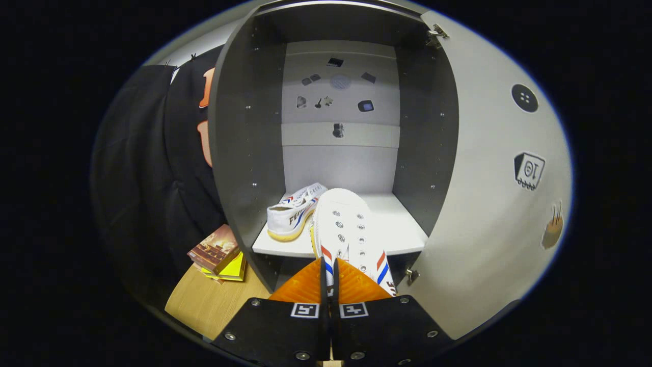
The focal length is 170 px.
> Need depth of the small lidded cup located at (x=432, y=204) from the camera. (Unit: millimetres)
not visible
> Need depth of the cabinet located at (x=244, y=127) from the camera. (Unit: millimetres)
approximately 236 millimeters
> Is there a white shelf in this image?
yes
